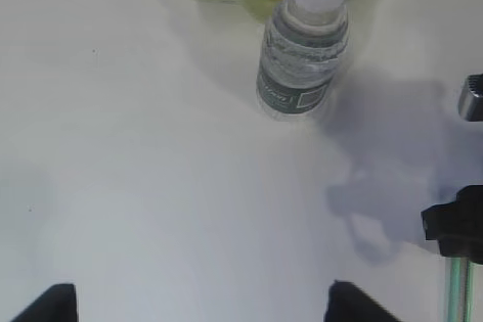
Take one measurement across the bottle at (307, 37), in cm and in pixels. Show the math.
Real size ~ 5.6 cm
Opposite edges: (265, 29), (345, 45)
Size in pixels = sqrt((345 - 265)**2 + (45 - 29)**2) = 82 px
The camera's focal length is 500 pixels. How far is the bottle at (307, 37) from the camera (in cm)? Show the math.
Depth = focal length * real size / size in pixels = 500 * 5.6 / 82 = 34.1 cm
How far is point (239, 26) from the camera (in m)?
0.482
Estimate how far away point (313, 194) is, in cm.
44.1
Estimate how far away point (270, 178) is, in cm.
44.7
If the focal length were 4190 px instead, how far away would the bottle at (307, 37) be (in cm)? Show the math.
Depth = focal length * real size / size in pixels = 4190 * 5.6 / 82 = 286.1 cm
